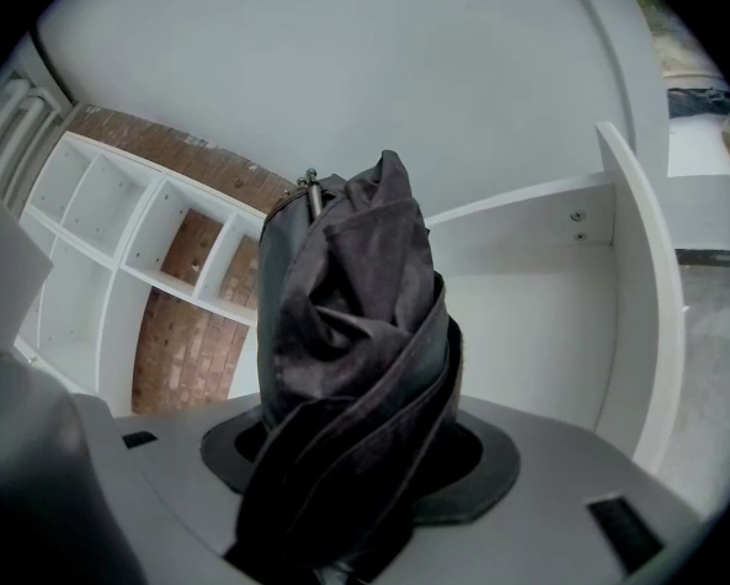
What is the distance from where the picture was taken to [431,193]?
0.586 m

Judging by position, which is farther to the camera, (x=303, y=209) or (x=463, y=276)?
(x=463, y=276)

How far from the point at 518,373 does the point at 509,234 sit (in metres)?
0.148

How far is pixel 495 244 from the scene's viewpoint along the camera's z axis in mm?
200

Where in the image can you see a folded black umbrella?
(347, 351)

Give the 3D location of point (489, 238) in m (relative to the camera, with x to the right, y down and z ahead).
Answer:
(0.149, -0.065, 0.196)

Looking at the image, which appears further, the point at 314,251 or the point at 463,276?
the point at 463,276

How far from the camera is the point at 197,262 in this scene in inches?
23.73

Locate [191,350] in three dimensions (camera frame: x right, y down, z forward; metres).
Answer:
(-0.742, 0.246, 0.595)

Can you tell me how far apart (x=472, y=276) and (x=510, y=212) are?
10.3cm

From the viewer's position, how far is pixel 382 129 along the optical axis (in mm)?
413

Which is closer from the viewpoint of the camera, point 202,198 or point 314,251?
point 314,251

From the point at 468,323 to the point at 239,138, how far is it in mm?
968

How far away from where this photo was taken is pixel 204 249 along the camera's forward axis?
61.5 cm

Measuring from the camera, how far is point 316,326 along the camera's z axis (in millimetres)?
60

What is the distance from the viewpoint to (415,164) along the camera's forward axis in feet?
1.614

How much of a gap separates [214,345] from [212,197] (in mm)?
600

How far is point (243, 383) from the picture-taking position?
641mm
